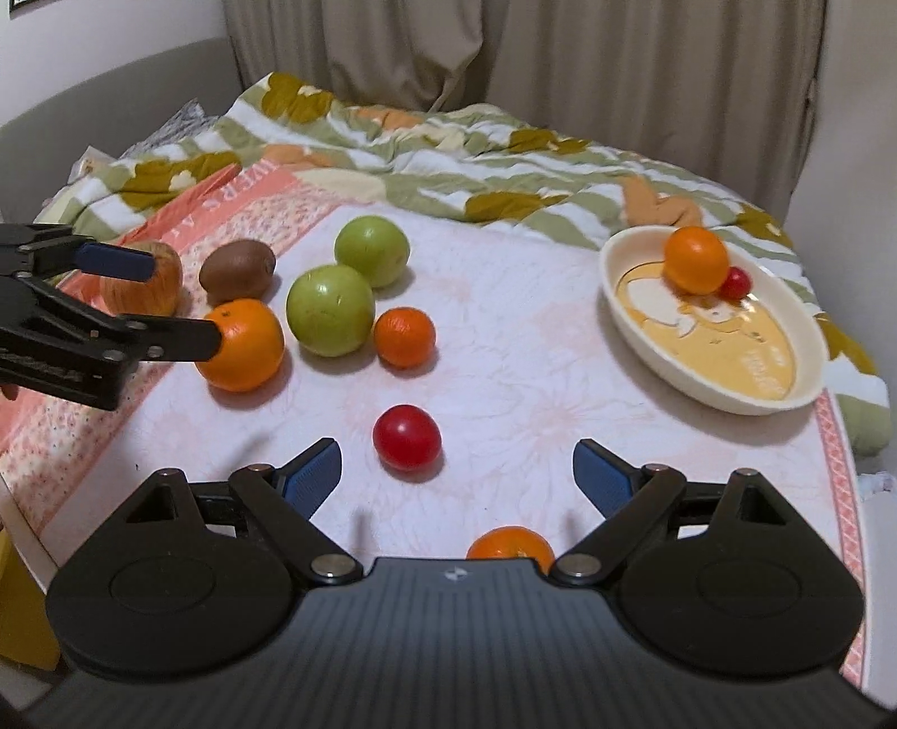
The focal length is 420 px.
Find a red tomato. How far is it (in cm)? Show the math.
Position in the image: (406, 437)
Edge pixels: (391, 407), (421, 467)
Size in the image = √((421 - 391)² + (467 - 407)²) = 67 px
Real size ≈ 3.2 cm
Depth = focal length × real size / size in the image = 420 × 3.2 / 67 = 20.1 cm
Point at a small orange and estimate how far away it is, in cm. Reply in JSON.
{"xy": [511, 548], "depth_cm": 14.8}
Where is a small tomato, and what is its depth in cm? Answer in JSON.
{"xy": [735, 282], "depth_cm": 29.5}
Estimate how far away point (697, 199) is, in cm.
85.6
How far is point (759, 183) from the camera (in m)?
1.100
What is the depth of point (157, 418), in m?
0.213
